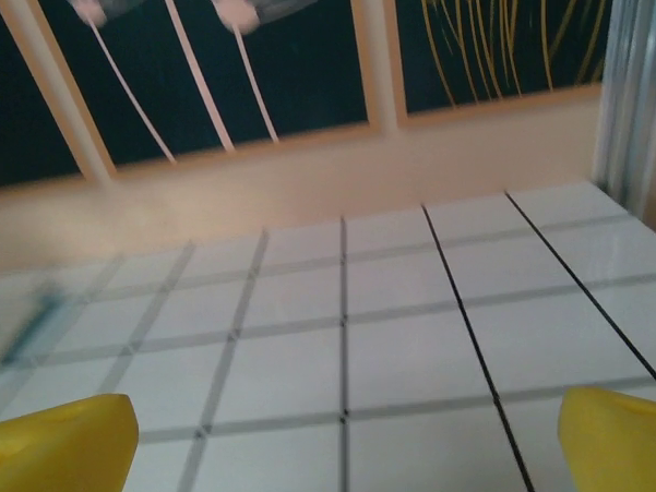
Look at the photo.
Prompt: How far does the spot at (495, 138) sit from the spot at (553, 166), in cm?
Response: Approx. 8.2 cm

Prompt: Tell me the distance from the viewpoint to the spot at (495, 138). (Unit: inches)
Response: Approx. 19.2 in

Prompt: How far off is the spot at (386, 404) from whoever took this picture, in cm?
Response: Approx. 28.7 cm

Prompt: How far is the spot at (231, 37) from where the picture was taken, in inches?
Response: Approx. 17.6 in

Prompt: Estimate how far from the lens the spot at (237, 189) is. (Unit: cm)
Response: Approx. 53.0 cm

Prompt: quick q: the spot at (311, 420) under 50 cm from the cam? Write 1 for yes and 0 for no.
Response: 1

